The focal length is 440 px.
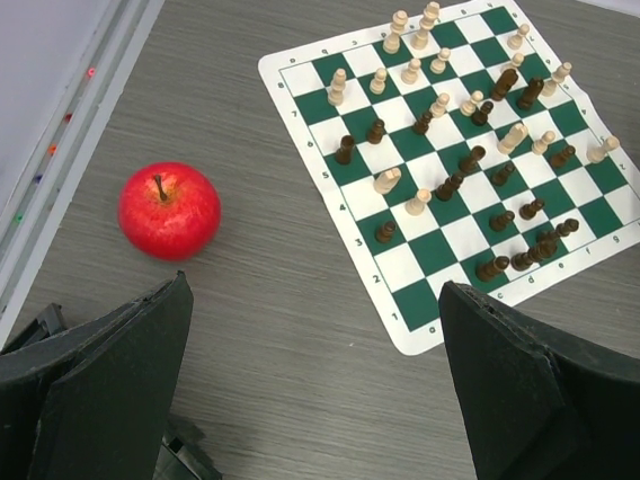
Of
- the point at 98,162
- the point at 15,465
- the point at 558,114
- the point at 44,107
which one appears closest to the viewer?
the point at 15,465

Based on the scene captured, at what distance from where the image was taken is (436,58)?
485mm

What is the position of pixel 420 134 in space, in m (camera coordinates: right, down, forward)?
(0.103, -0.108, 0.449)

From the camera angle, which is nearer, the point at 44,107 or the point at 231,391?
the point at 231,391

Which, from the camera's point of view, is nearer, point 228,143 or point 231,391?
point 231,391

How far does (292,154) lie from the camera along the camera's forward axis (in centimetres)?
42.8

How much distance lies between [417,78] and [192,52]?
0.239 metres

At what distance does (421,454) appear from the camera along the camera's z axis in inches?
13.81

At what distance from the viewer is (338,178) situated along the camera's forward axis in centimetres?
42.4

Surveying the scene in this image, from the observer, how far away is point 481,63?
49.0cm

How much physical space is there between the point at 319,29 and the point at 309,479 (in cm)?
44.0

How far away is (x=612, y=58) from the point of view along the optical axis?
0.519 m

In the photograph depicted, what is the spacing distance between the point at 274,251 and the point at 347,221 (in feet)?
0.241

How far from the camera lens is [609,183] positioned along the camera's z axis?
17.96 inches

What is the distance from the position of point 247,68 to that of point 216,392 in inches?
12.49

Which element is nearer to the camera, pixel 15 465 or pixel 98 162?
pixel 15 465

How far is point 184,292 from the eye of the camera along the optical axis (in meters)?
0.140

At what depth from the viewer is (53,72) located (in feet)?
1.445

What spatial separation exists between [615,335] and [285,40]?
441mm

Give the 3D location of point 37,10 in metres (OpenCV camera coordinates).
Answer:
(-0.256, -0.208, 0.399)

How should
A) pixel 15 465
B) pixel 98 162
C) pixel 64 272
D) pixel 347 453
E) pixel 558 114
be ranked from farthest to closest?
pixel 558 114, pixel 98 162, pixel 64 272, pixel 347 453, pixel 15 465

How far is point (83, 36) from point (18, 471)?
1.695 ft

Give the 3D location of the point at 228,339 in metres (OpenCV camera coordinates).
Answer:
(-0.075, 0.082, 0.365)
